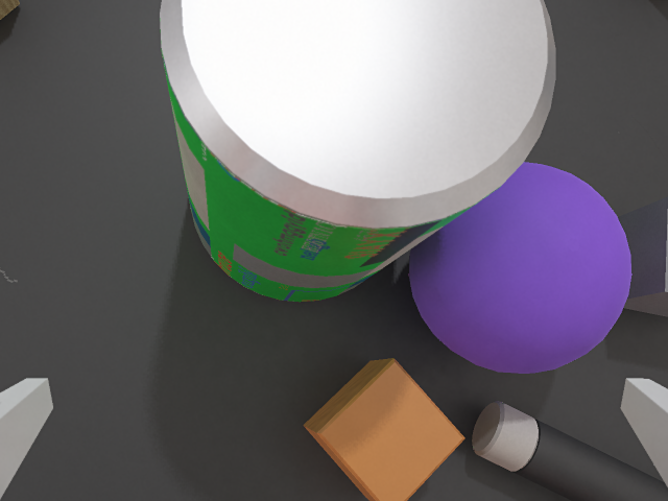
The depth of the can at pixel (347, 126) is 100mm.
From the viewpoint of this photo, the ball at pixel (525, 273) is 154mm away.
Of pixel (529, 228) and pixel (561, 93), the one with the larger depth is pixel (561, 93).
The distance from the camera to the cube at pixel (384, 432) is 170mm.
Weighing pixel (547, 130) against pixel (221, 340) for camera distance, the nearer is pixel (221, 340).
The depth gap between pixel (227, 38) and the farther pixel (128, 223) is 99mm.
